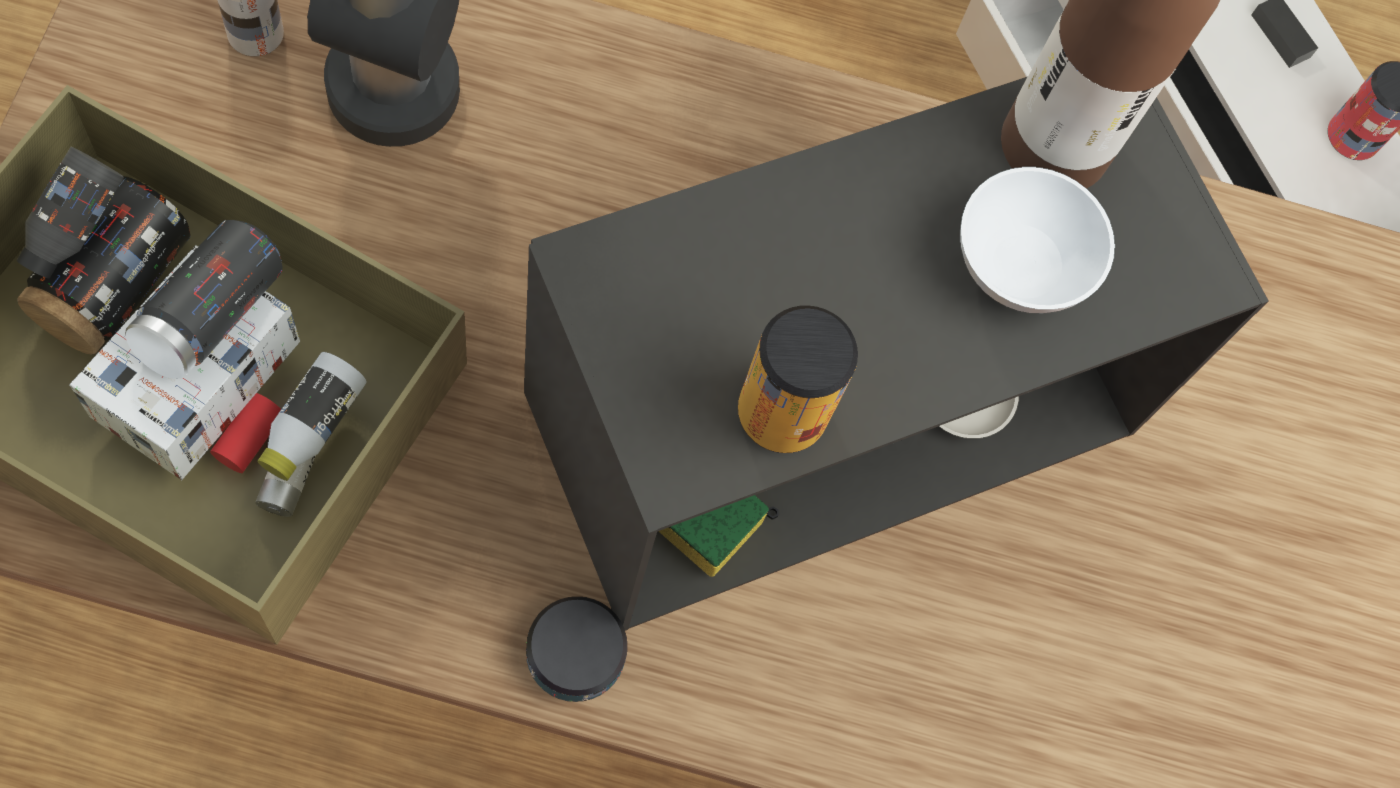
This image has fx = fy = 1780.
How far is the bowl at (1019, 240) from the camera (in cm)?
131.2
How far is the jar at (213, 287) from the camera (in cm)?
145.6
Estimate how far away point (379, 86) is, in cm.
161.8
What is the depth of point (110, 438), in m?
1.543
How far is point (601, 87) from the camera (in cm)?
171.8
